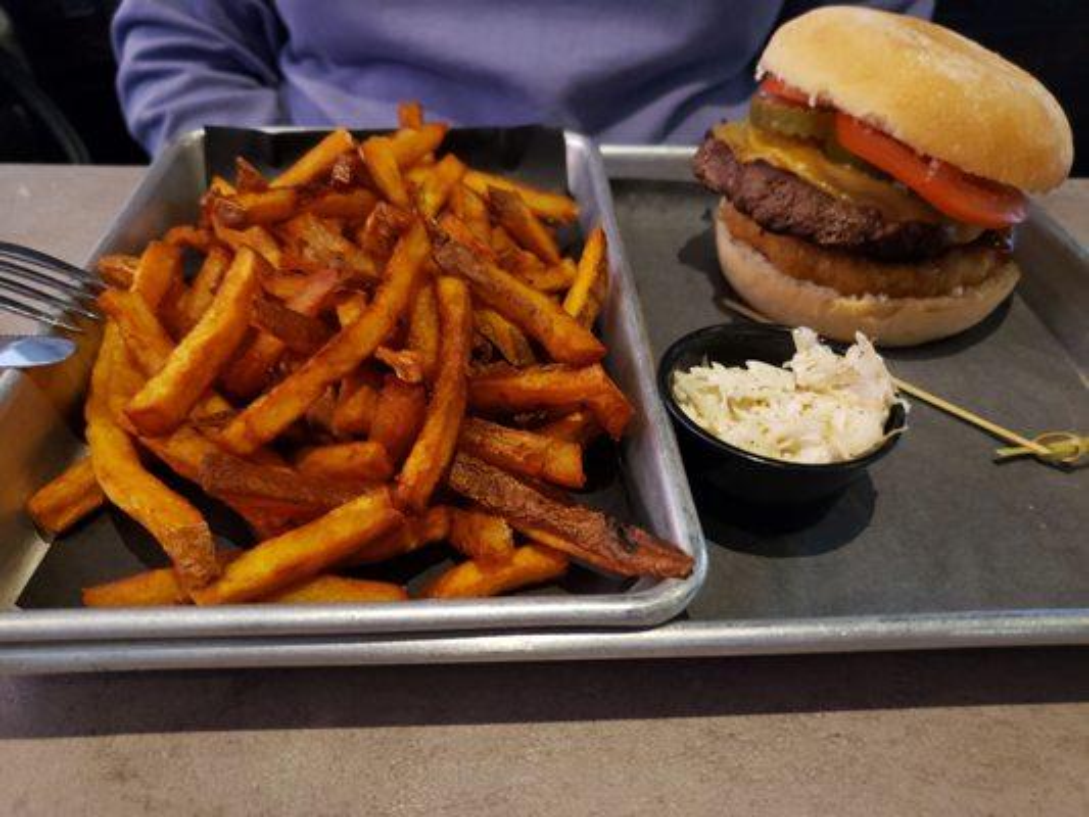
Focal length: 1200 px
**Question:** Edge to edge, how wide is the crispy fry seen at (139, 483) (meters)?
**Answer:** 0.013 m

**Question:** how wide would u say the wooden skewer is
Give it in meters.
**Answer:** 0.003 m

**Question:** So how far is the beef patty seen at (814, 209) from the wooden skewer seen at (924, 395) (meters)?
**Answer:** 0.076 m

